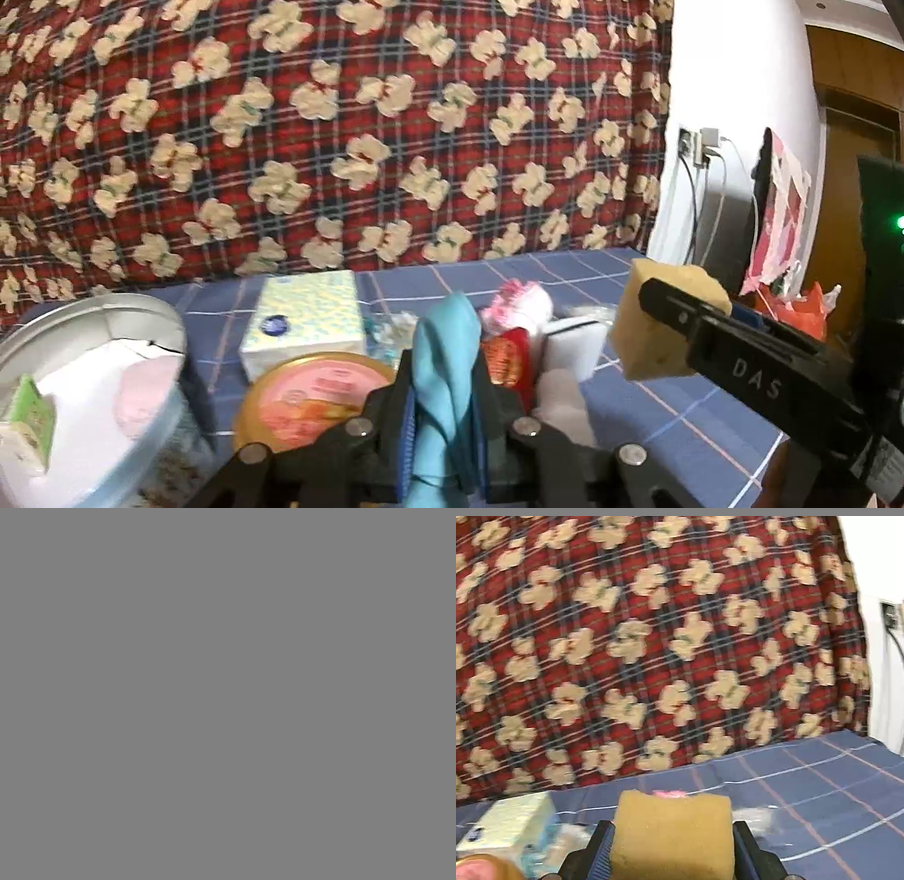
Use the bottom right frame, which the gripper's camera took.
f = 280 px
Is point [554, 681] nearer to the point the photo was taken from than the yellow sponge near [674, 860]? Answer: no
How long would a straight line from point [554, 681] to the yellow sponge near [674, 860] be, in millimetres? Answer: 416
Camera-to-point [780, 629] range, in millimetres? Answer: 501
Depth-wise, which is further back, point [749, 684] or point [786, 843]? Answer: point [749, 684]
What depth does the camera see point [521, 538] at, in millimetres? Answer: 392
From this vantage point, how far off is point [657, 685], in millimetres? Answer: 482
